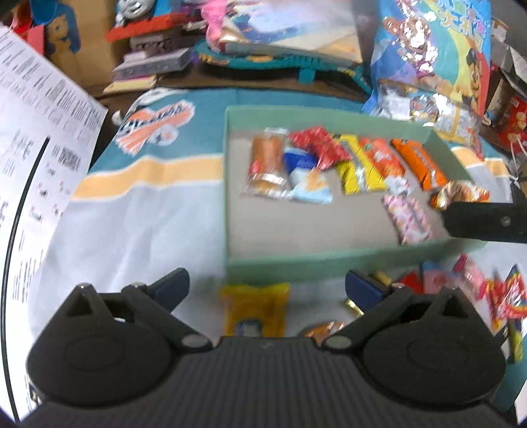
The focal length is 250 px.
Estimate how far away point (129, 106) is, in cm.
52.3
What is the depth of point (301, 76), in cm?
49.9
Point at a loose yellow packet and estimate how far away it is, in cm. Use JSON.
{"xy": [255, 308], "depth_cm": 19.9}
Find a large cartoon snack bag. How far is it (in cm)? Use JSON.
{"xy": [438, 63], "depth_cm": 36.3}
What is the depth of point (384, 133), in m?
0.381
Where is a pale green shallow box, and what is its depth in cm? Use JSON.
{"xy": [316, 115], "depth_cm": 34.8}
